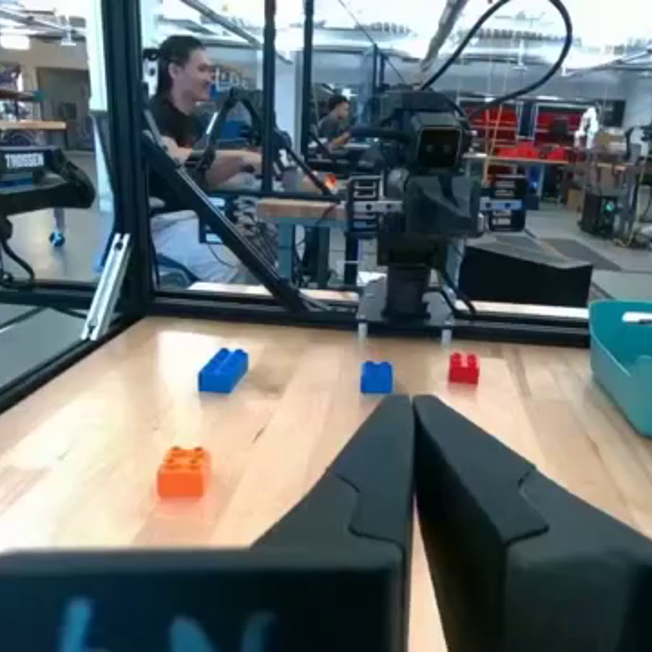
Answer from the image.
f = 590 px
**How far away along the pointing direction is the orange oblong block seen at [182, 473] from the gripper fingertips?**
254mm

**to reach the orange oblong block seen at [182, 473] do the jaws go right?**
no

